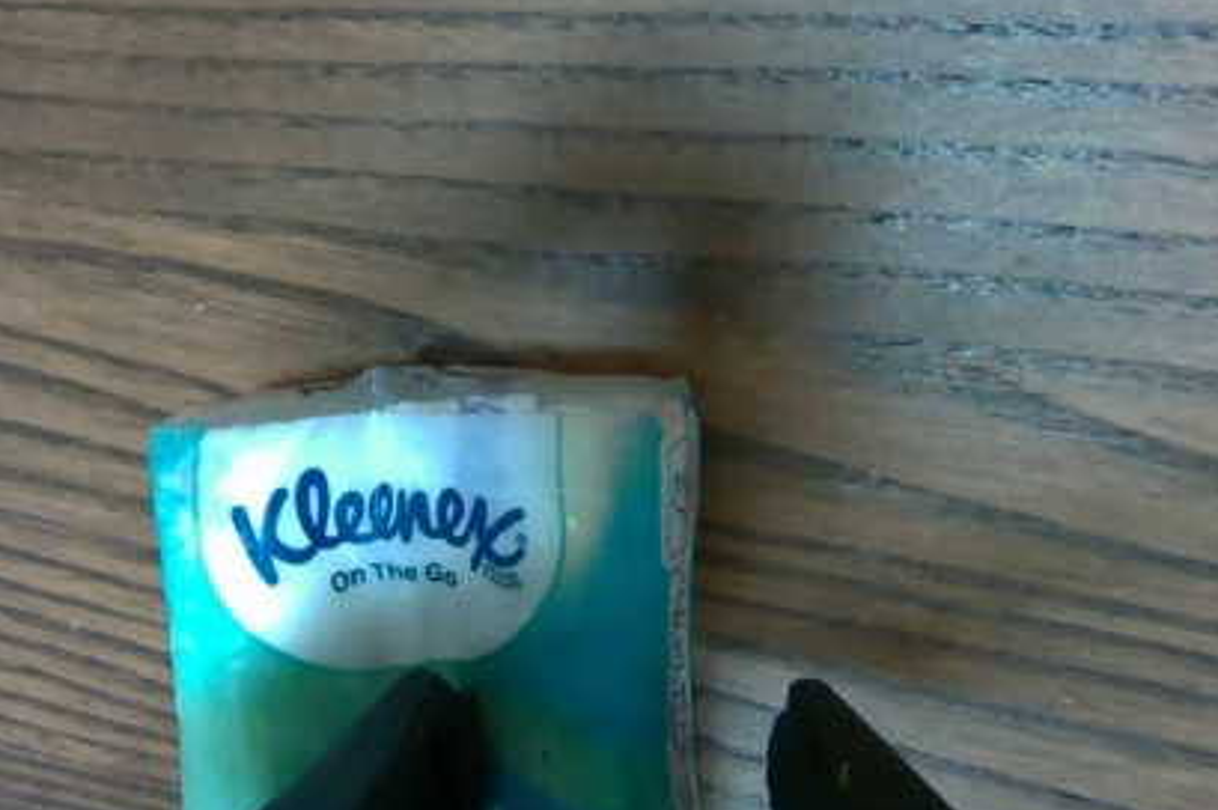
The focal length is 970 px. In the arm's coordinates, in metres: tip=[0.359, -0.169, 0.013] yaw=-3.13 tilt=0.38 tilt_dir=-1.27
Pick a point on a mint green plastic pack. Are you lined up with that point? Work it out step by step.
Mint green plastic pack: pixel (424, 516)
Spot straight below the gripper: (606, 726)
Error right in the picture ≈ -0.017 m
Error up in the picture ≈ 0.022 m
Picture right, in the arm's axes = (cos(yaw), sin(yaw)) = (cos(-3.13), sin(-3.13)) = (-1.000, -0.012)
Picture up, in the arm's axes = (-sin(yaw), cos(yaw)) = (0.012, -1.000)
Move = error right × picture right + error up × picture up = -0.017 × (-1.000, -0.012) + 0.022 × (0.012, -1.000) = (0.017, -0.022) m
Target = tip + move = (0.359, -0.169) + (0.017, -0.022) = (0.376, -0.191) m
Distance to move = √(0.017² + (-0.022)²) = 0.028 m
Lined up (within 0.02 m)? 0.028 ≥ 0.02, so no
